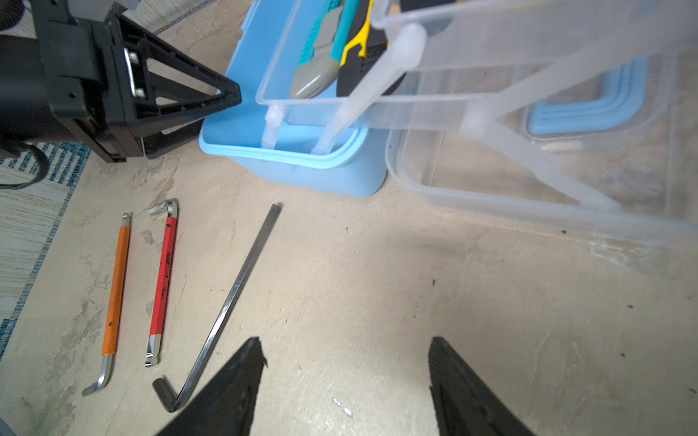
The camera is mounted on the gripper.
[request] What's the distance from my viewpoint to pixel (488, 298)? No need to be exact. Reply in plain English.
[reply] Pixel (488, 298) is at a depth of 15 cm.
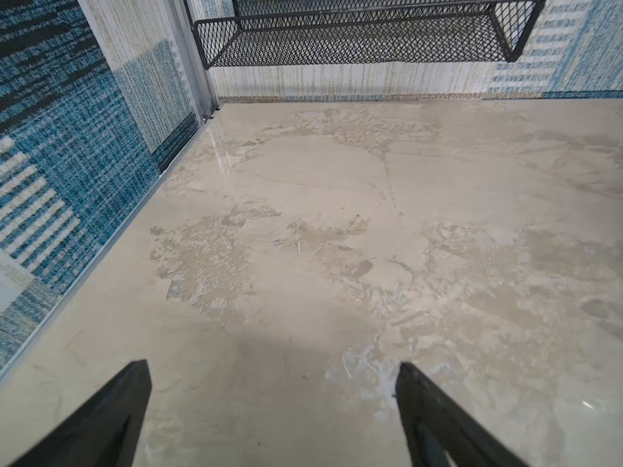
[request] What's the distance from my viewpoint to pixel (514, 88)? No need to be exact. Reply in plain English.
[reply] Pixel (514, 88) is at a depth of 41 cm.
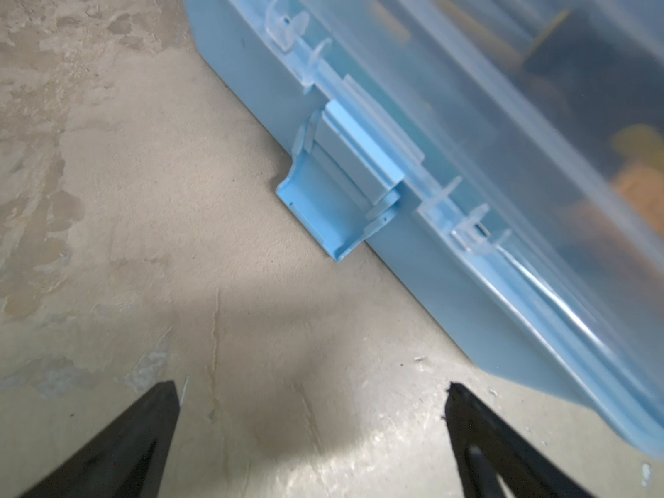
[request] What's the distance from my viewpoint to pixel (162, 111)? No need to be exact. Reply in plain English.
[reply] Pixel (162, 111) is at a depth of 15 cm.
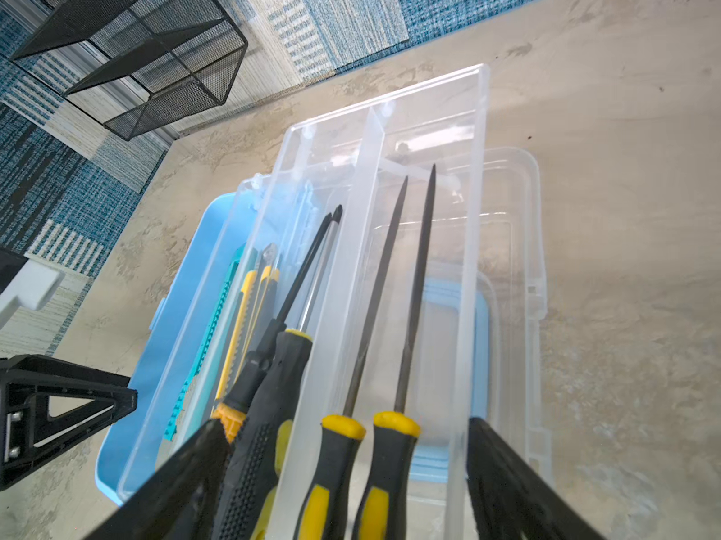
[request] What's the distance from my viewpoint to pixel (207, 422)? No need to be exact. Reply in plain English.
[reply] Pixel (207, 422) is at a depth of 9 cm.
